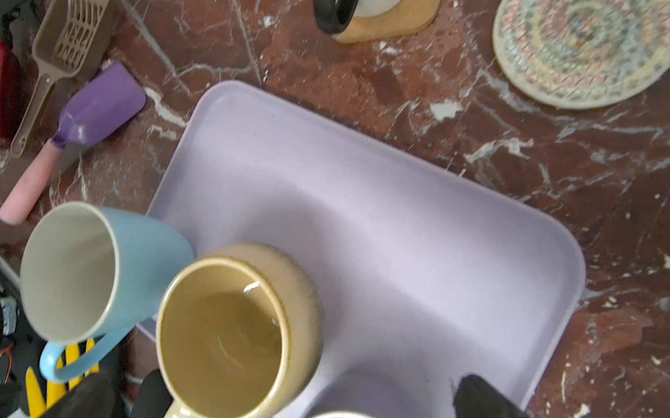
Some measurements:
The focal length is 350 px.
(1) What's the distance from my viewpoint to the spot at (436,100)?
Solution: around 278 millimeters
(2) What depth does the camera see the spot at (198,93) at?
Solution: around 317 millimeters
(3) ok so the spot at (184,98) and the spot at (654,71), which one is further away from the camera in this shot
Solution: the spot at (184,98)
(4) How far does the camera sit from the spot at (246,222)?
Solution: around 292 millimeters
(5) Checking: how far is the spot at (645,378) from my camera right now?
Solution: around 242 millimeters
